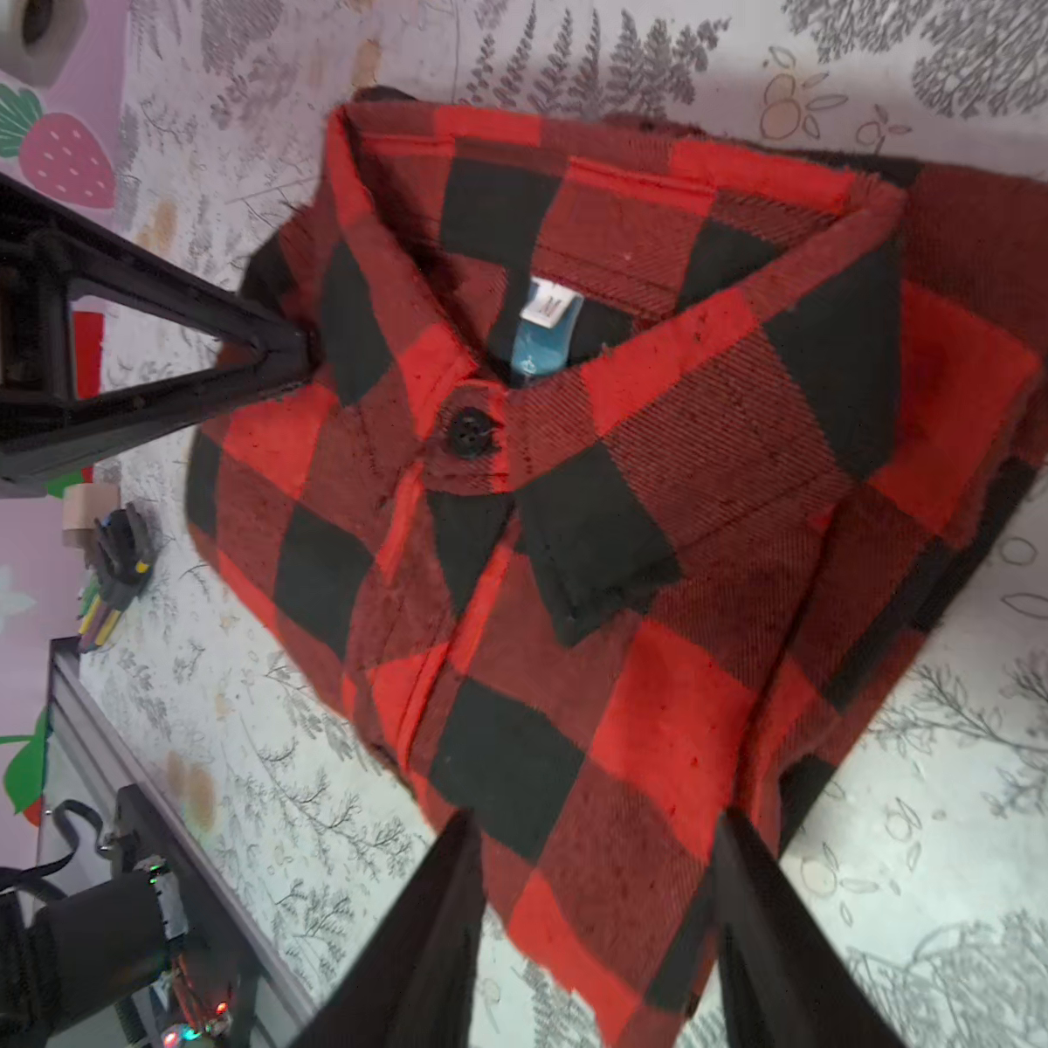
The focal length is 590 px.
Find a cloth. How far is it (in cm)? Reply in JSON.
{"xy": [610, 583], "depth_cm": 13.2}
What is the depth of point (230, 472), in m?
0.212
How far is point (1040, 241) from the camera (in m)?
0.104
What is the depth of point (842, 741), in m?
0.139
